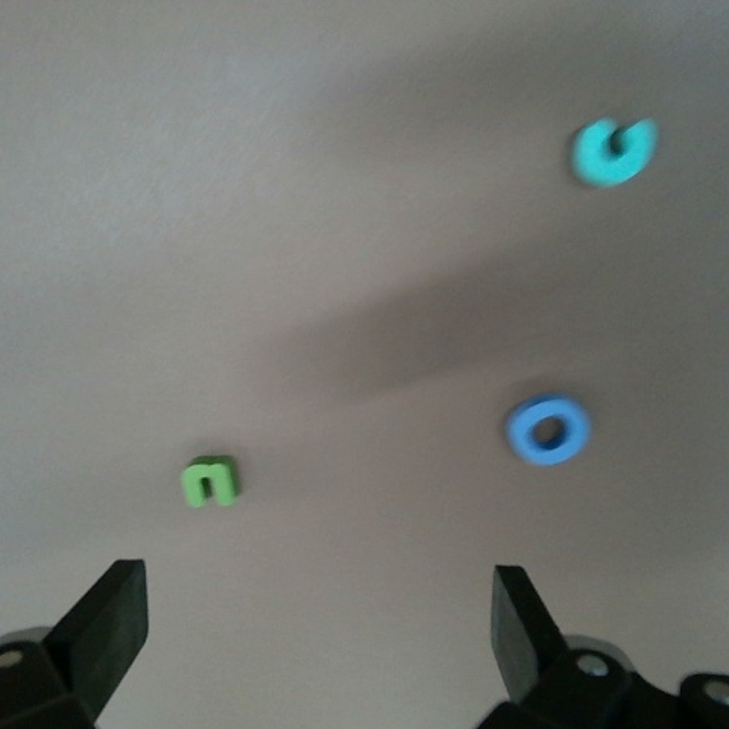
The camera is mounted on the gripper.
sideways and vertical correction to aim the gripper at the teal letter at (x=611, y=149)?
10.6 centimeters to the right, then 14.0 centimeters up
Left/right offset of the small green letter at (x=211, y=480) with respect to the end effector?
6.1 centimeters to the left
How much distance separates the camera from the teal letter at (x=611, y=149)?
22.1 centimeters
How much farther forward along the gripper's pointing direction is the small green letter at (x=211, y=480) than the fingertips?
12.3 centimeters
